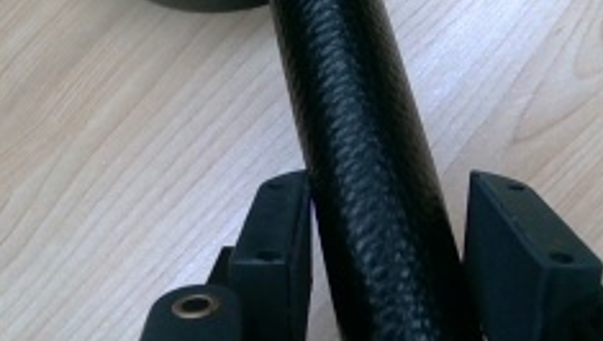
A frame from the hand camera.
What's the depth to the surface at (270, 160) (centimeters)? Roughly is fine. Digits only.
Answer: 20
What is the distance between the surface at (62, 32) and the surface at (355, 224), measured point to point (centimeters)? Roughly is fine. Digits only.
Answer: 20
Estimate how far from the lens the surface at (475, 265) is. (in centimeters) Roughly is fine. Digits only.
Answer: 9
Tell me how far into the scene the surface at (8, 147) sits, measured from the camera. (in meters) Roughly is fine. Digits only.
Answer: 0.23
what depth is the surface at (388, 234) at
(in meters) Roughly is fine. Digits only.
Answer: 0.09
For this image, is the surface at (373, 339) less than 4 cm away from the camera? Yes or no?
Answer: no
